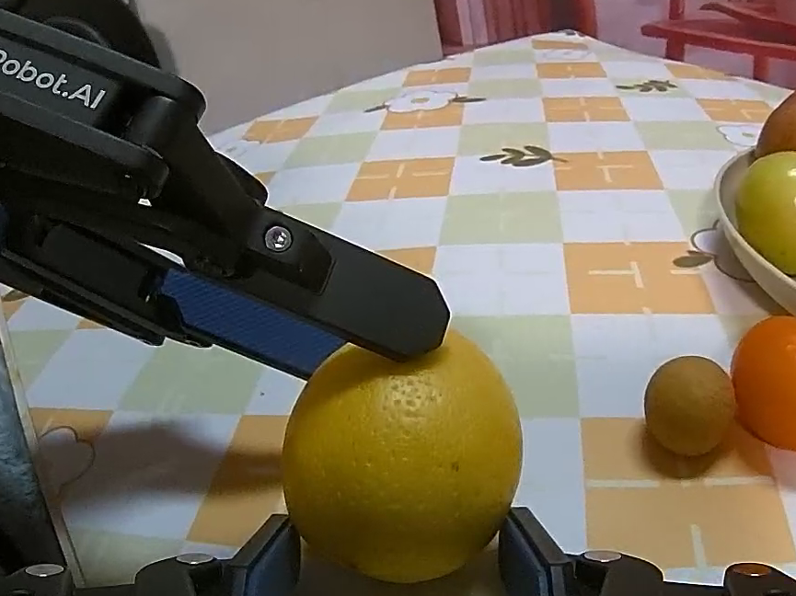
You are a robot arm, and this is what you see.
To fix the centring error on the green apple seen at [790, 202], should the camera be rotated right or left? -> right
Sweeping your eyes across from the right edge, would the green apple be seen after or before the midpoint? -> before
